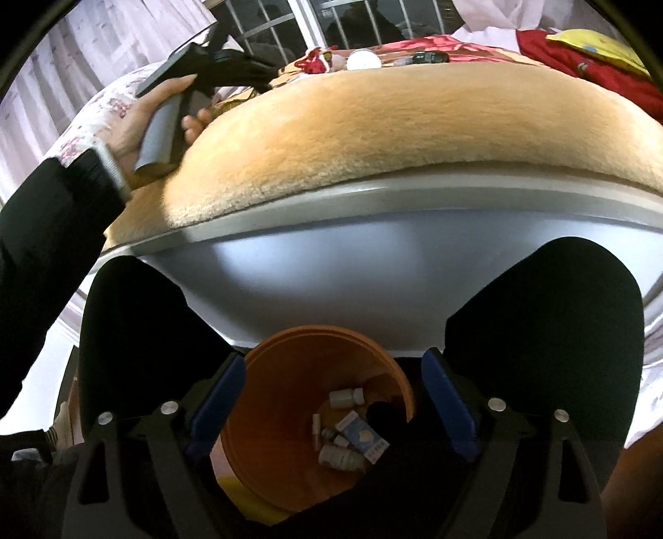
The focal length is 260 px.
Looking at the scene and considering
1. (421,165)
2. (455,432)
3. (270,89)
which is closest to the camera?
(455,432)

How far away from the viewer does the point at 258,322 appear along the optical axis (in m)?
0.42

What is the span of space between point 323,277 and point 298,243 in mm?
57

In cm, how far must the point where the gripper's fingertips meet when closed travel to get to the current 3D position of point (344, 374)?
31.9

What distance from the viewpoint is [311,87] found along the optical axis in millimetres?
130

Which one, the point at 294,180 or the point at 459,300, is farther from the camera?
the point at 459,300

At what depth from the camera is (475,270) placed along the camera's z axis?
21.4 centimetres

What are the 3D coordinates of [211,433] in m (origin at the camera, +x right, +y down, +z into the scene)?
(-0.043, 0.050, 0.070)

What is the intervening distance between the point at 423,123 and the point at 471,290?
189mm

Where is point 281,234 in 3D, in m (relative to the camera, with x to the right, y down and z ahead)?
(-0.047, -0.048, 0.222)

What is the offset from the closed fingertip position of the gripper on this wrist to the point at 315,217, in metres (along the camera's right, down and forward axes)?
(-0.014, -0.087, 0.051)

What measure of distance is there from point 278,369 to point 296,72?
0.66m

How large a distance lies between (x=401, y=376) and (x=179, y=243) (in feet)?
0.90

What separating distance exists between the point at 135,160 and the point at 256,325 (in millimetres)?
340

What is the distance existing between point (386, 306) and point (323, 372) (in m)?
0.18

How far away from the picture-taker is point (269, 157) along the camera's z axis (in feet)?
0.46

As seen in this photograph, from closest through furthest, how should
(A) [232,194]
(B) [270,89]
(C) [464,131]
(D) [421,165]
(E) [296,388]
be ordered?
(C) [464,131] < (D) [421,165] < (A) [232,194] < (B) [270,89] < (E) [296,388]

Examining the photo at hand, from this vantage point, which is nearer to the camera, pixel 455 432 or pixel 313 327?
pixel 455 432

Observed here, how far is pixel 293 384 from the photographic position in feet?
1.32

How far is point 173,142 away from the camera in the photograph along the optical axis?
152 mm

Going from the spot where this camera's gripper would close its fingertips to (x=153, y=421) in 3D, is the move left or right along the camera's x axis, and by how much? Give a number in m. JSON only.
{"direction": "left", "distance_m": 0.059}

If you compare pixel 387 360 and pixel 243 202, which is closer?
pixel 243 202

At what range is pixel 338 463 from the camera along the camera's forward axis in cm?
40.1

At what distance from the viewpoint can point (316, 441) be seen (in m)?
0.44

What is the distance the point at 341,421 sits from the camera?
0.45 metres

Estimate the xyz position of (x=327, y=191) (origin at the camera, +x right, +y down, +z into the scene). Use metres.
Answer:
(-0.005, -0.063, 0.159)

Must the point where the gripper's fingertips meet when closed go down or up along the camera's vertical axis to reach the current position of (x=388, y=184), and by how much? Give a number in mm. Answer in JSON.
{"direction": "up", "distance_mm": 100}
